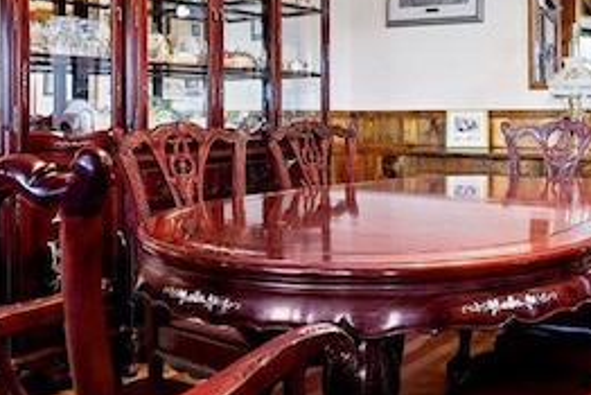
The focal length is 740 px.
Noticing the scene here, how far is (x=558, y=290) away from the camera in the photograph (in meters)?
1.21

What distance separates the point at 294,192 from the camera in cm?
214

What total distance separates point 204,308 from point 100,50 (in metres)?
1.91

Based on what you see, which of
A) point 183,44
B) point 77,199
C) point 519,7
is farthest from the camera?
point 519,7

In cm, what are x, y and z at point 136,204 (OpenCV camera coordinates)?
(-43, 1, 212)

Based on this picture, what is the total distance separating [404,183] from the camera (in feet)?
8.09

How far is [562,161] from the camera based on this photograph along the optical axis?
2.82m

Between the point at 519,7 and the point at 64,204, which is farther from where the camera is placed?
the point at 519,7

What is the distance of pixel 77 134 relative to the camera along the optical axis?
2.87 metres

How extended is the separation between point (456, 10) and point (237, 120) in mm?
1455

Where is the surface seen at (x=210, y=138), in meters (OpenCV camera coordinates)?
(-0.27, -0.20, 2.47)

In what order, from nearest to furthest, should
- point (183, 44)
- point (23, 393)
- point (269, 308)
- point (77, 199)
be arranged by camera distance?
point (77, 199) → point (23, 393) → point (269, 308) → point (183, 44)

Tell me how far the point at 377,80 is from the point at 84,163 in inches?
149

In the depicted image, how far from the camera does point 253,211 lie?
178cm

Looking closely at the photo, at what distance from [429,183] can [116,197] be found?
43.4 inches

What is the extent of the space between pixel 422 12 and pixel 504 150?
97cm

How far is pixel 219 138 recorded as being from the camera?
8.32 ft

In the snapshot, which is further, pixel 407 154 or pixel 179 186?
pixel 407 154

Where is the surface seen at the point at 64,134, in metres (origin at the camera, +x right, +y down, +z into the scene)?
(-0.83, -0.24, 2.82)

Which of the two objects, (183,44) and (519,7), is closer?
(183,44)

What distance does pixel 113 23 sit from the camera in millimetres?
2897

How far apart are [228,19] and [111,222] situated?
116 centimetres

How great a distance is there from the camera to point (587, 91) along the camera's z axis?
3512mm
